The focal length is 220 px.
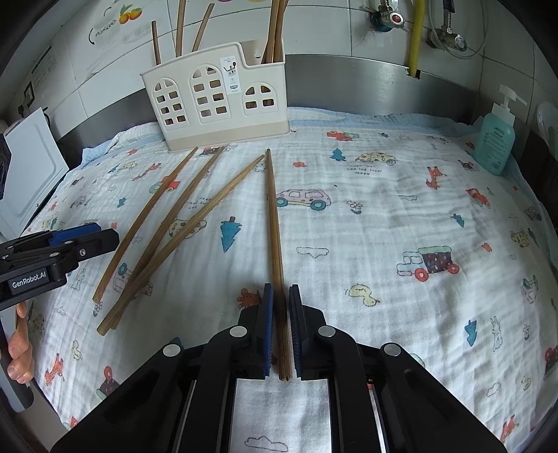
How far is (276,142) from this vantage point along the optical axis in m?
0.261

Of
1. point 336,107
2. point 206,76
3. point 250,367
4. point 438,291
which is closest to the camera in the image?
point 250,367

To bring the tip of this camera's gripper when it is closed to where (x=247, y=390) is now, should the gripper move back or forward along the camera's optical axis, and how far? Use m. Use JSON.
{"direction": "back", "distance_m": 0.036}

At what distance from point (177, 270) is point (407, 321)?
16.0 centimetres

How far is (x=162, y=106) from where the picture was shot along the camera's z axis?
0.225 metres

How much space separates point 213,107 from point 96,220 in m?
0.213

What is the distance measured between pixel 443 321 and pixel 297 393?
0.100 metres

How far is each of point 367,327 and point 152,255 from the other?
16.8cm

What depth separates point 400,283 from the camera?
124 mm

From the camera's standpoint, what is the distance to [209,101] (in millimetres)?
224

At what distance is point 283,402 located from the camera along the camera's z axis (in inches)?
3.45

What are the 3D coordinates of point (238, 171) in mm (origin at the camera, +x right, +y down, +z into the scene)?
(-43, -71, 223)

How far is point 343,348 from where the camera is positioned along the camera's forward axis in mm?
68

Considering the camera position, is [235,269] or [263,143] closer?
[235,269]

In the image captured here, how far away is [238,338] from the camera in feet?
0.243

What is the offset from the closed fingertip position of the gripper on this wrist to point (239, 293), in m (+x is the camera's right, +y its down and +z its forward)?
(-0.026, 0.000, 0.002)

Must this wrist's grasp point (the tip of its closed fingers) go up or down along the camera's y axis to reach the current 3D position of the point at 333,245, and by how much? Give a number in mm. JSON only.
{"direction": "up", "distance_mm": 30}

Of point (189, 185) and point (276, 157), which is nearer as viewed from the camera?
point (189, 185)

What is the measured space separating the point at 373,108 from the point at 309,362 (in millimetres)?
421

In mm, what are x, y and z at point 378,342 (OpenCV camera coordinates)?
(57, 60, 102)

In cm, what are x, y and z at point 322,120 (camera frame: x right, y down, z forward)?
(7.2, -19.0, 30.8)

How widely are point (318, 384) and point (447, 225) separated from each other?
0.169m

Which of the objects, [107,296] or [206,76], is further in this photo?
[206,76]

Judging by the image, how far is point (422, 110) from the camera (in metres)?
0.301

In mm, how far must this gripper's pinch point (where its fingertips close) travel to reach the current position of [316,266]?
32

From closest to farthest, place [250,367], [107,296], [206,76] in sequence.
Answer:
[250,367], [107,296], [206,76]

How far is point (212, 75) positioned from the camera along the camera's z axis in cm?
19.6
